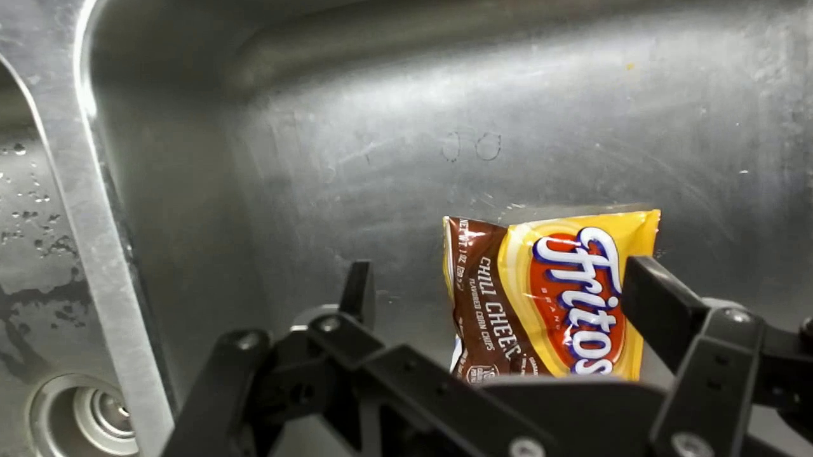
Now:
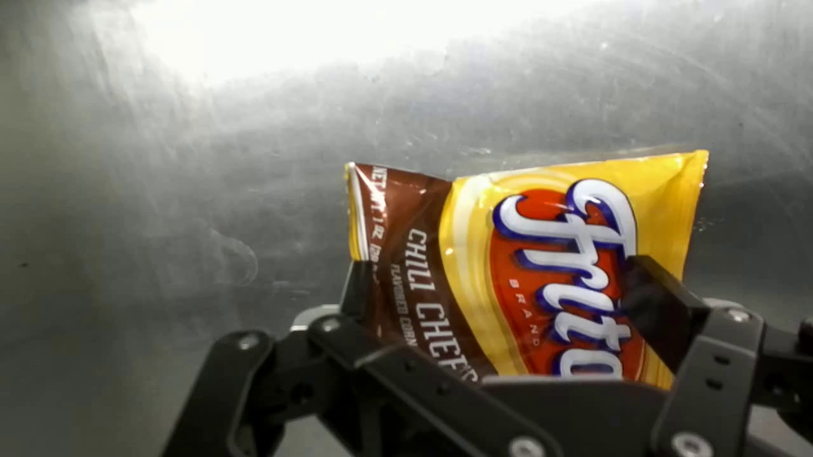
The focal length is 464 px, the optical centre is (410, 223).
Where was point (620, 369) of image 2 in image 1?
[609, 345]
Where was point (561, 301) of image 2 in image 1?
[573, 301]
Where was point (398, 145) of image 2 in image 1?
[467, 201]
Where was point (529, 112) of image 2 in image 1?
[551, 183]
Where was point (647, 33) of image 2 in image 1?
[623, 139]
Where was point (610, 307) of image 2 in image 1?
[602, 304]
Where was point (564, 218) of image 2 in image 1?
[575, 250]
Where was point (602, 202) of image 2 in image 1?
[598, 241]
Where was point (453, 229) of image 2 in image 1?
[507, 256]
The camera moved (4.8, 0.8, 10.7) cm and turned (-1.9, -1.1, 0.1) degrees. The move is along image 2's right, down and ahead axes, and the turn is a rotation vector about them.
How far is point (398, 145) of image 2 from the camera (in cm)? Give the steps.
Same point in image 1: (467, 201)
Lens distortion: small
Corrected for the turn = (467, 201) rotated by (1.9, 1.1, -0.1) degrees = (476, 185)
Parallax in x = 476 − 398 = 78 px
Pixels from centre = 476 − 410 = 66 px
Depth = (focal length × move right − pixels from centre × move ahead) ÷ parallax = (464 × 4.8 − 66 × 10.7) ÷ 78 = (2227.2 − 706.2) ÷ 78 = 1521 ÷ 78 = 19.5 cm
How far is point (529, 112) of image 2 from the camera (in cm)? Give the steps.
Same point in image 1: (551, 183)
Lens distortion: small
Corrected for the turn = (551, 183) rotated by (1.9, 1.1, -0.1) degrees = (561, 167)
Parallax in y = 167 − 112 = 55 px
Pixels from centre = 167 − 223 = -56 px
Depth = (focal length × move down − pixels from centre × move ahead) ÷ parallax = (464 × 0.8 − (-56) × 10.7) ÷ 55 = (371.2 − (-599.2)) ÷ 55 = 970.4 ÷ 55 = 17.6 cm
